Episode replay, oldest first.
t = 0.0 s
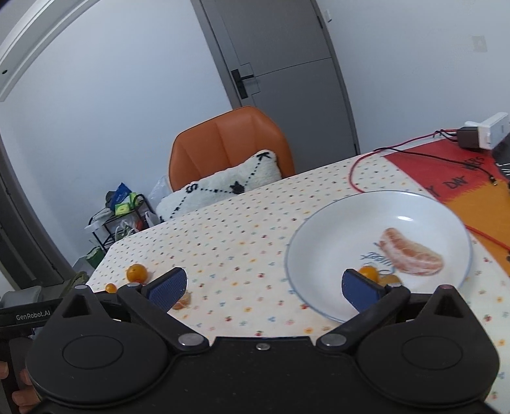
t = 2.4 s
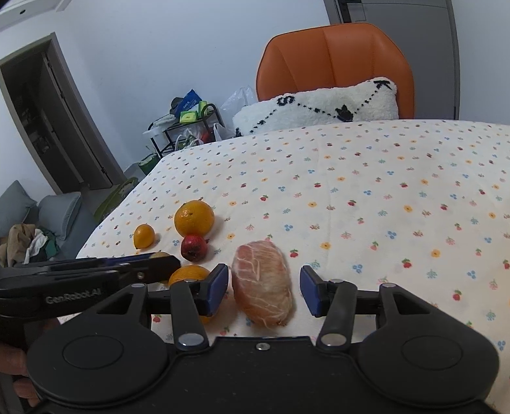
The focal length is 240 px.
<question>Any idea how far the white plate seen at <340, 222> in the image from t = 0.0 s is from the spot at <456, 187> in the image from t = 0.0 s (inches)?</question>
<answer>~8.9 inches</answer>
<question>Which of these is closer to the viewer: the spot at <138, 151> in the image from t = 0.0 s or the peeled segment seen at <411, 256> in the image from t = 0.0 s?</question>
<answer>The peeled segment seen at <411, 256> in the image from t = 0.0 s</answer>
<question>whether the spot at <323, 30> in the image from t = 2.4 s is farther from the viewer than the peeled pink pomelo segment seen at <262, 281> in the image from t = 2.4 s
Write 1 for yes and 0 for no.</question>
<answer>1</answer>
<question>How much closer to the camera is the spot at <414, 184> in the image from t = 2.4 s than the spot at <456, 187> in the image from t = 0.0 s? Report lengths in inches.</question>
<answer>4.0 inches</answer>
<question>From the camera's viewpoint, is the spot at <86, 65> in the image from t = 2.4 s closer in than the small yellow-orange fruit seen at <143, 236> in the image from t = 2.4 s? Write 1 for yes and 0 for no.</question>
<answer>0</answer>
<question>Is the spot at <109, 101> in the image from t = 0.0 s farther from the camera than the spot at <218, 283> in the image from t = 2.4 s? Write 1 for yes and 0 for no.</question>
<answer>1</answer>
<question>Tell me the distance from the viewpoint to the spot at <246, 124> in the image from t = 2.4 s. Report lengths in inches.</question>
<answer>~25.7 inches</answer>
